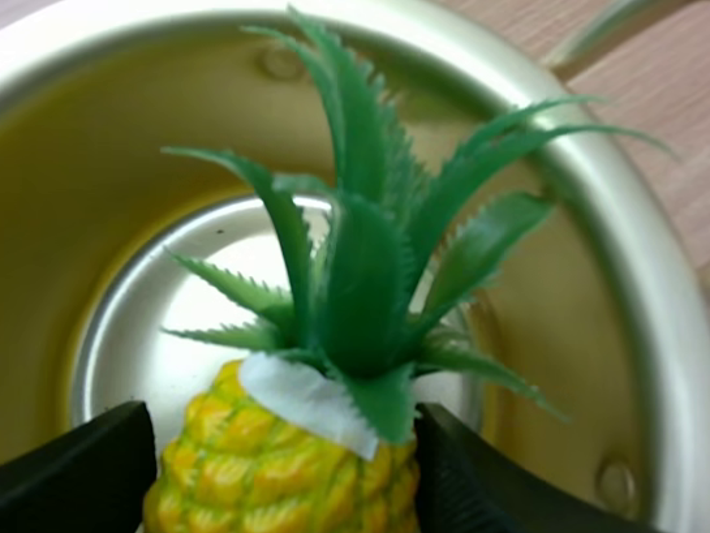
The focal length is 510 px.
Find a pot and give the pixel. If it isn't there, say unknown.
x=26, y=296
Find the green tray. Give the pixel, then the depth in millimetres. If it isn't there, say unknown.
unknown
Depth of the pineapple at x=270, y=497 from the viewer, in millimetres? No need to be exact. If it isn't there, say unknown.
79 mm or so.
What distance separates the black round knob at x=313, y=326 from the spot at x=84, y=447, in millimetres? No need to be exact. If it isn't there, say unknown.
unknown
